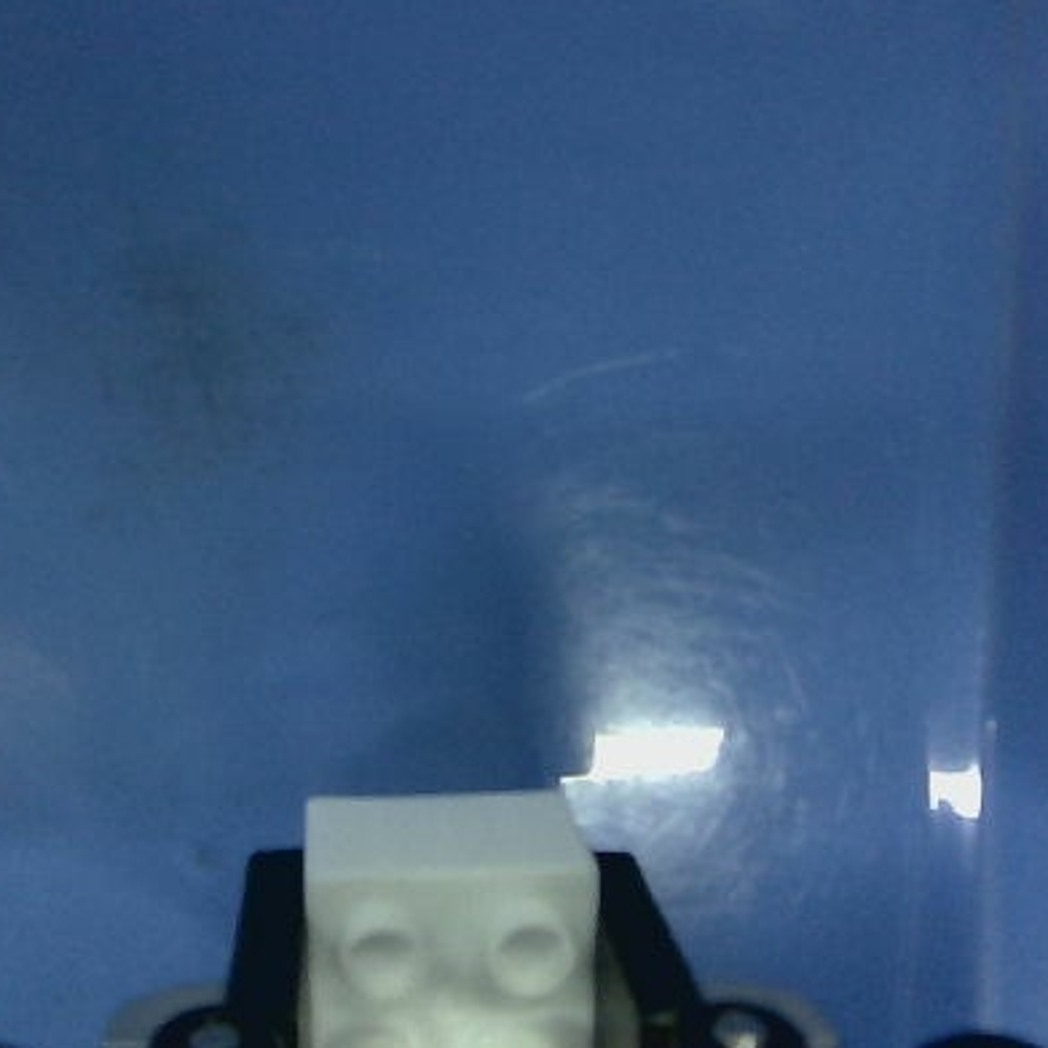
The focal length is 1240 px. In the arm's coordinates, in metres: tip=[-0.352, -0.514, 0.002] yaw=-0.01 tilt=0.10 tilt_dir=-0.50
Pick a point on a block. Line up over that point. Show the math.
Block: at (448, 904)
Going straight down, the gripper lands at: (454, 913)
Offset right in the picture ~ -0.004 m
Offset up in the picture ~ 0.013 m
Picture right, in the arm's axes = (cos(yaw), sin(yaw)) = (cos(-0.01), sin(-0.01)) = (1.000, -0.010)
Picture up, in the arm's axes = (-sin(yaw), cos(yaw)) = (0.010, 1.000)
Move = offset right * picture right + offset up * picture up = -0.004 * (1.000, -0.010) + 0.013 * (0.010, 1.000) = (-0.004, 0.013) m
Goal = tip + move = (-0.352, -0.514) + (-0.004, 0.013) = (-0.356, -0.501) m
Length of the move = sqrt((-0.004)**2 + 0.013**2) = 0.014 m
Lined up before the move (within 0.02 m)? 0.014 < 0.02, so yes
